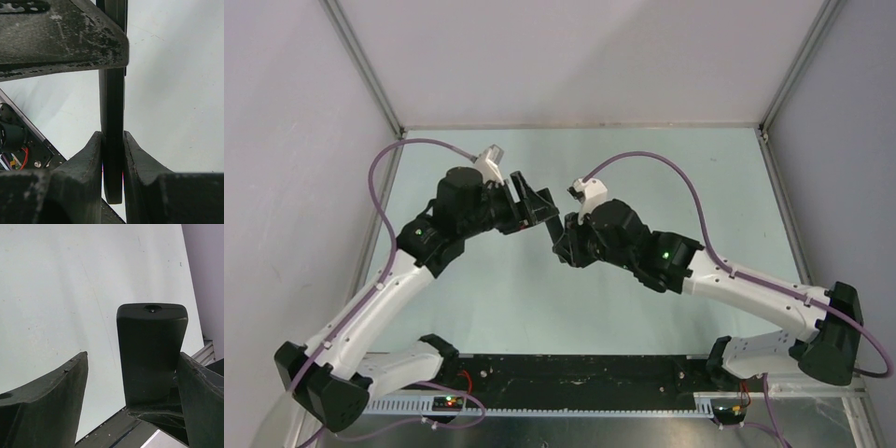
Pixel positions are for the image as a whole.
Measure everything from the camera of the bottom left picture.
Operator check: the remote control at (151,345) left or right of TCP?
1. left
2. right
2

